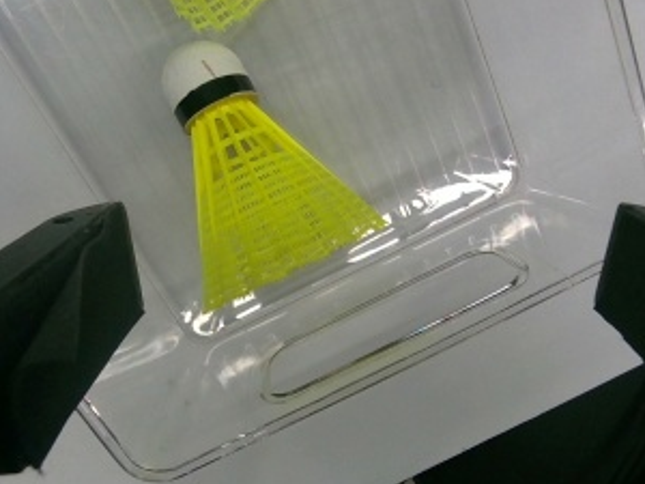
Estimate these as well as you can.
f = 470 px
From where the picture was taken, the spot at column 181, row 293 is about 19.1 cm away.
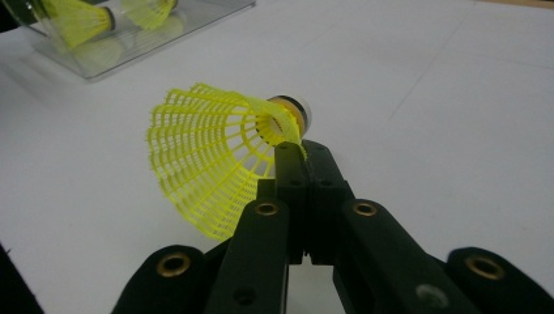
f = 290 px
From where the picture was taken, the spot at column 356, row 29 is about 31.6 cm away.
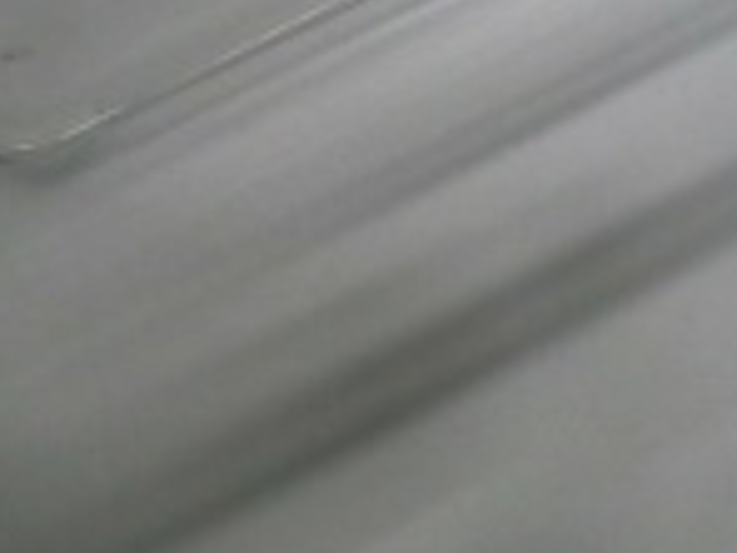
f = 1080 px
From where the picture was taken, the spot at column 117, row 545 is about 11.0 cm away.
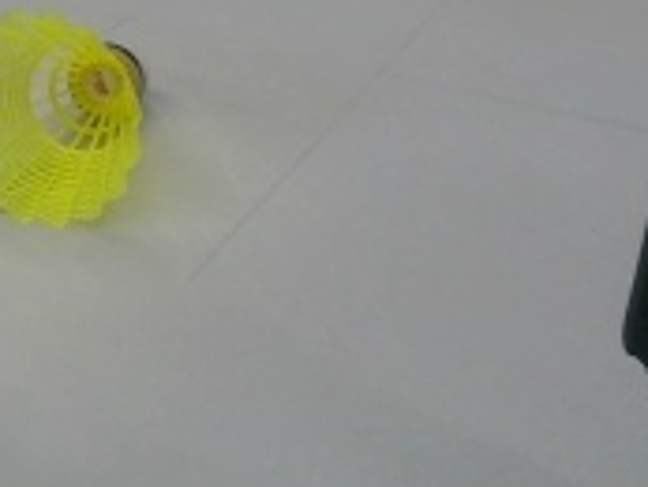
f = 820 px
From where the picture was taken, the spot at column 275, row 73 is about 31.4 cm away.
